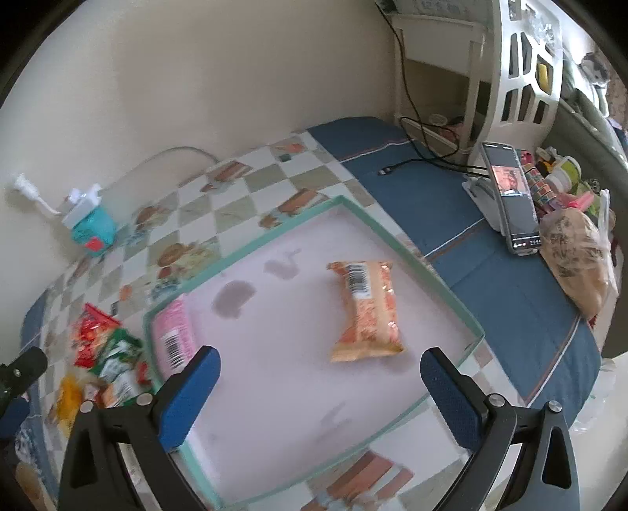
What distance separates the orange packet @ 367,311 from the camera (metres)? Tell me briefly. 0.197 meters, roughly.
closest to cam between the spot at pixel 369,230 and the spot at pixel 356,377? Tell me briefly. The spot at pixel 356,377 sits closer.
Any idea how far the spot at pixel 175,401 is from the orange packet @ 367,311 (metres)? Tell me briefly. Straight line: 0.162 meters.
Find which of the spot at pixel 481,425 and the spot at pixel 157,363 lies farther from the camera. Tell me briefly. The spot at pixel 157,363 is deeper.
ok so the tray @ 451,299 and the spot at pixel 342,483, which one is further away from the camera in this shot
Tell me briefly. I'd go with the tray @ 451,299.
